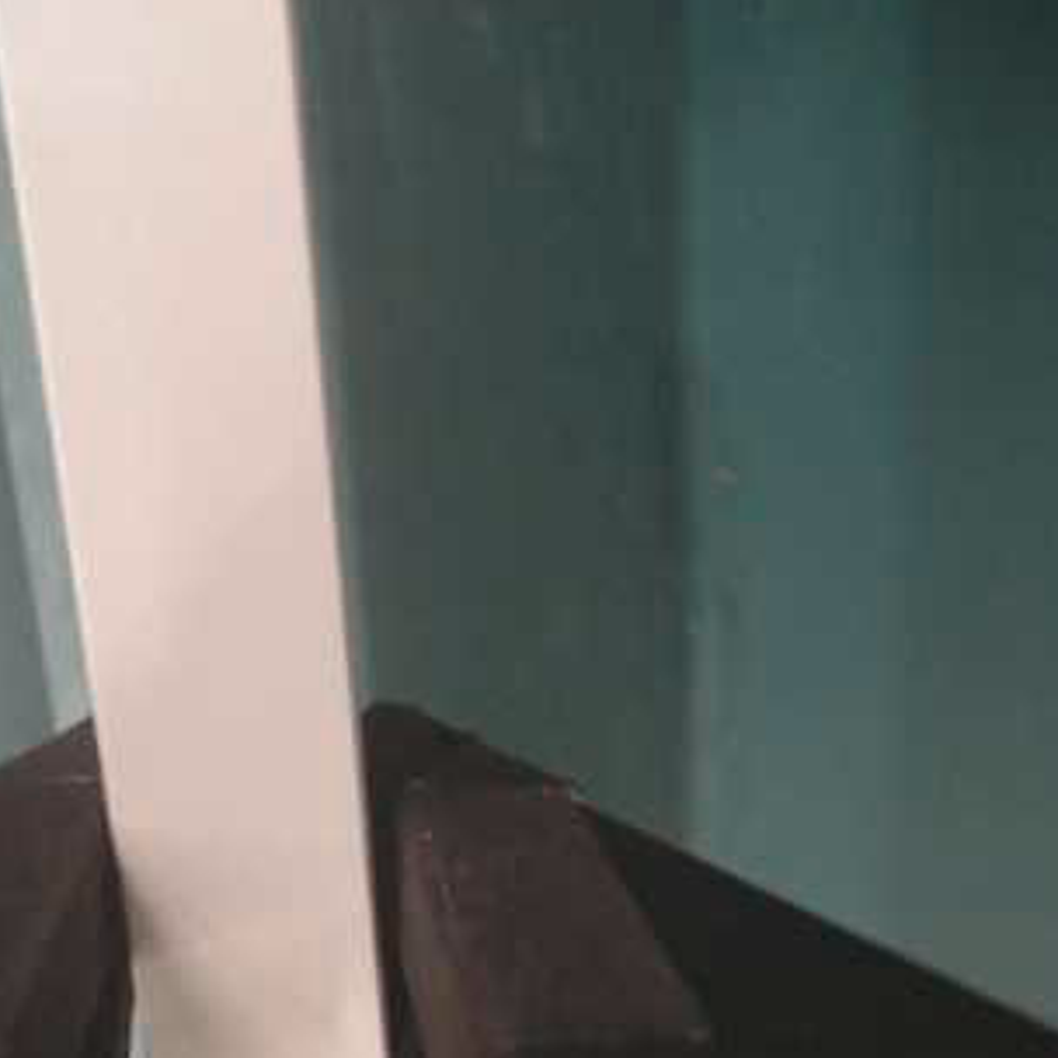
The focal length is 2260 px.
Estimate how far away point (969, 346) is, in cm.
20.8
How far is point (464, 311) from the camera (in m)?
0.207
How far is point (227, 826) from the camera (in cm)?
12.8
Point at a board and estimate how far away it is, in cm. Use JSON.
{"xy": [165, 255], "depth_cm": 11.6}
